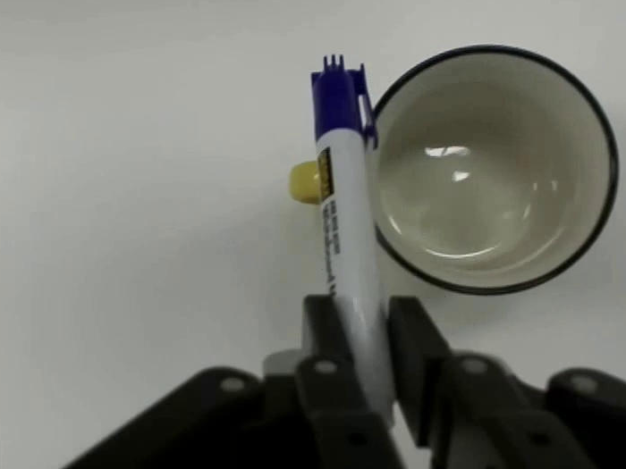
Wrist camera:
How far does the camera sit from pixel (32,172) in cm? Leave out the unit.
Answer:
36.5
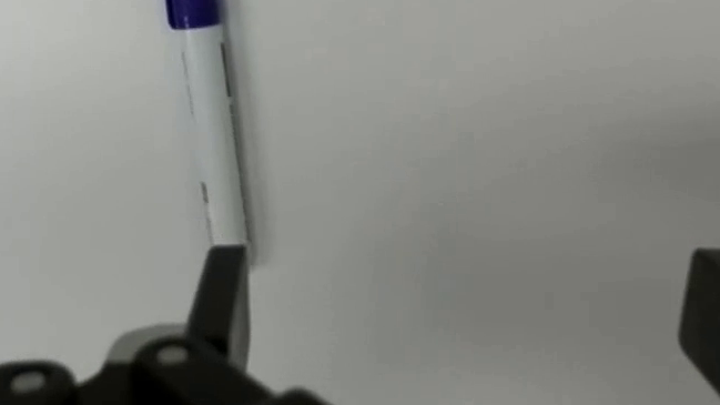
How far does the camera sit from pixel (673,305) in cm? Leave out the unit.
Answer:
28.6
